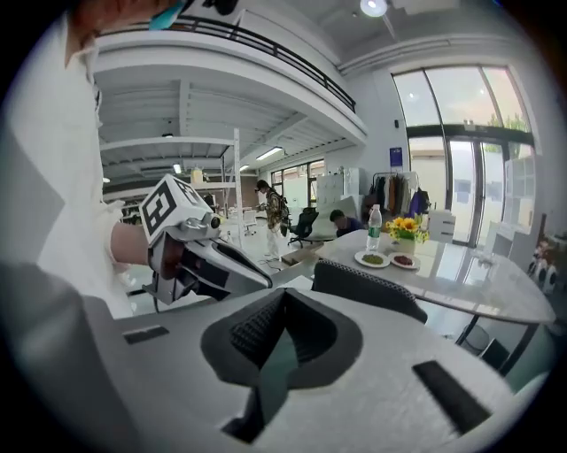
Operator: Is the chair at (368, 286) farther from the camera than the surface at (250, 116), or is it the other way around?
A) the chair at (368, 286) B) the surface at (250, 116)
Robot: B)
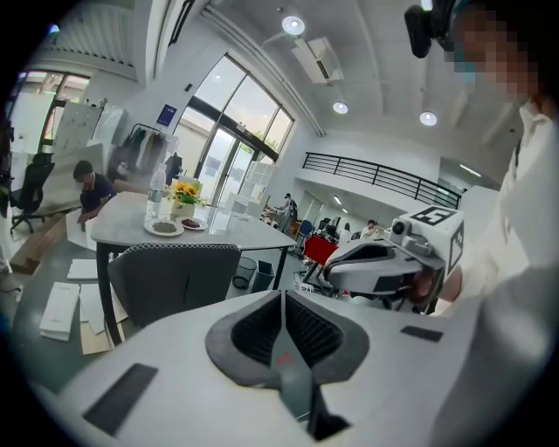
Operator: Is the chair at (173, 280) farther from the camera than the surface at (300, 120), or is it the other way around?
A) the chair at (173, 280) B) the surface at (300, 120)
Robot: B)
